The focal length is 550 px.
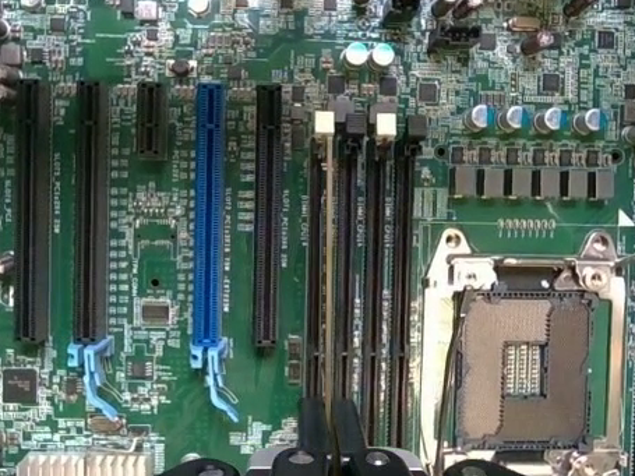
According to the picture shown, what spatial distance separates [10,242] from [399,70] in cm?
15.3

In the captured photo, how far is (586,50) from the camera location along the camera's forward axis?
8.10 inches

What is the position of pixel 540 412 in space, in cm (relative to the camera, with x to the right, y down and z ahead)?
(8.3, 6.4, 21.1)

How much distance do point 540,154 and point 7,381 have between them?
21.0cm

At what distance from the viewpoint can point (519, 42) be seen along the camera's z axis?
0.666 ft

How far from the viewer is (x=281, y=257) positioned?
19.9 cm

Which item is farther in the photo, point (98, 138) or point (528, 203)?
point (528, 203)

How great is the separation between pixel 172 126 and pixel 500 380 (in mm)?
152

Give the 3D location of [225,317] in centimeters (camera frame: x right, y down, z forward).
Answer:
(-3.3, 2.9, 19.8)

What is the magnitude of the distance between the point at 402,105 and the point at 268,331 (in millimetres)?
95

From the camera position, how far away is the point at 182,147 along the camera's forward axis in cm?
19.3

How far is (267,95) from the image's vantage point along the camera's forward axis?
0.19 m

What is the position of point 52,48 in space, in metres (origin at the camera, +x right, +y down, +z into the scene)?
(-0.094, -0.067, 0.186)

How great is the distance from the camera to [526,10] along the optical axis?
20.2 centimetres

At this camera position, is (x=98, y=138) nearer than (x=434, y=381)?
Yes

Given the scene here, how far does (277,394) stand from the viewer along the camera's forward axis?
20.2 cm

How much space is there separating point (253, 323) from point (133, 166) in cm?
7.0

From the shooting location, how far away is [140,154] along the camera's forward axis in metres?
0.18

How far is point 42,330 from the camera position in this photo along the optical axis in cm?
18.8
